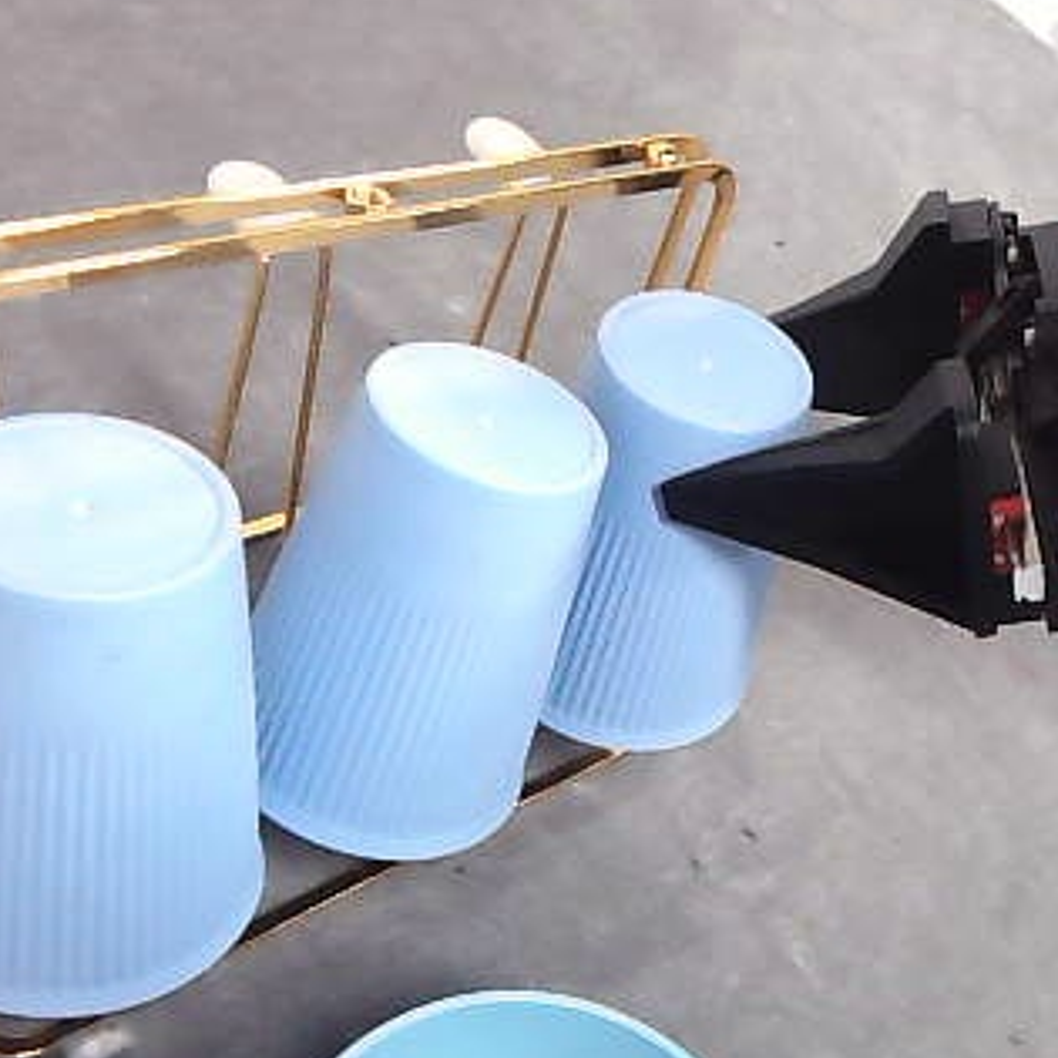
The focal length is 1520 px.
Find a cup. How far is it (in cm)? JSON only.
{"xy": [68, 864], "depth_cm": 30.7}
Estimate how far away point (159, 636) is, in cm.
28.8
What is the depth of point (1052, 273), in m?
0.360
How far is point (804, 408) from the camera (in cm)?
37.7
